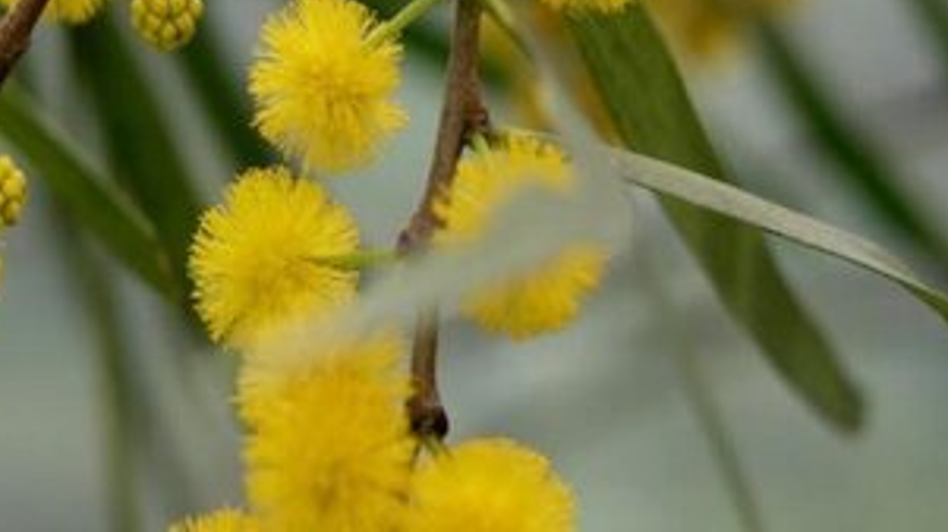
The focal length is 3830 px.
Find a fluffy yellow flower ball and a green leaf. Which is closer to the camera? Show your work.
Fluffy yellow flower ball: pixel (480, 209), depth ≈ 23.8 cm
Green leaf: pixel (707, 234), depth ≈ 28.6 cm
Compare the depths: 23.8 < 28.6
Closer to the camera: fluffy yellow flower ball
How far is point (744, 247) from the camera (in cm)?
29.2
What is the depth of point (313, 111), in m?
0.252
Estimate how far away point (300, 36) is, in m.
0.254
